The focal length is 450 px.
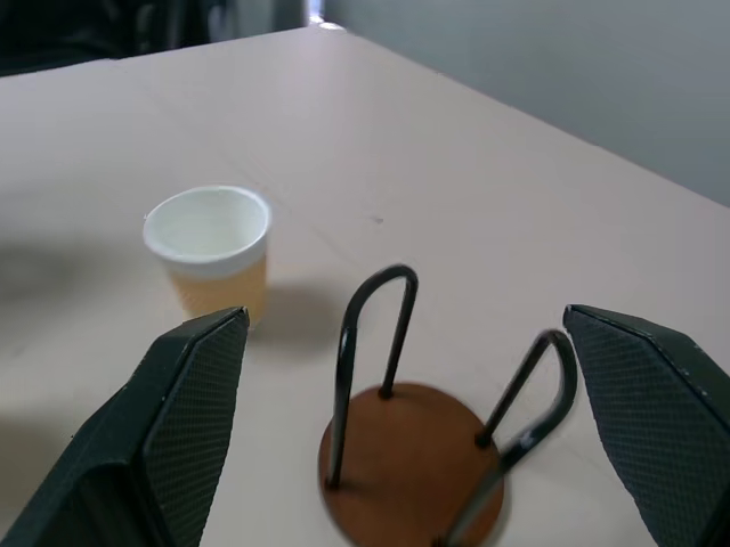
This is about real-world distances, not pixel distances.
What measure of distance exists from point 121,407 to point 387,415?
0.228 metres

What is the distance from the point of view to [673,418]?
6.8 cm

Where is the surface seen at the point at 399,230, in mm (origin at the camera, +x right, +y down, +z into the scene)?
(38, -40, 424)

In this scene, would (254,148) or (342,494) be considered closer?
(342,494)

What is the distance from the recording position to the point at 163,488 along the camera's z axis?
0.061 m

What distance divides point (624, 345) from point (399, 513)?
0.193 m

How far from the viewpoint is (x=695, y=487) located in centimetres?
6.4

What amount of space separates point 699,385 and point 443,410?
0.736 feet

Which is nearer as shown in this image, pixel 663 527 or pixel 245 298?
pixel 663 527

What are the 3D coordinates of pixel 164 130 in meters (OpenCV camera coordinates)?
(-0.226, -0.166, 0.517)

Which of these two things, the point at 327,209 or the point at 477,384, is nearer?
the point at 477,384

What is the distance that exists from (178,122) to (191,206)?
29.8 cm

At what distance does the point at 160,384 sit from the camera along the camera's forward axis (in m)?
0.066

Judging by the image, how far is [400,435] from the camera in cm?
26.5

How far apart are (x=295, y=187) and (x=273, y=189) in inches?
0.92

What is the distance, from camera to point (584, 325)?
9.5 centimetres

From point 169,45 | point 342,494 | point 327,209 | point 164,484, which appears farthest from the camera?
point 169,45

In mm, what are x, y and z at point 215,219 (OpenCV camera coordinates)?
(-97, -37, 301)

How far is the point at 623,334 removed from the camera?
8.1 cm

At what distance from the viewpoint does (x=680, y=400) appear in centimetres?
6.7

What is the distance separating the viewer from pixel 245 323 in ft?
0.337

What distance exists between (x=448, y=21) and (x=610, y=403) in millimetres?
953

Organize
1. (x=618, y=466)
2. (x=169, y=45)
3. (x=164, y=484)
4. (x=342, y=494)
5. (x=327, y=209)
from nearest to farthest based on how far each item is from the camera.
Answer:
(x=164, y=484) → (x=618, y=466) → (x=342, y=494) → (x=327, y=209) → (x=169, y=45)
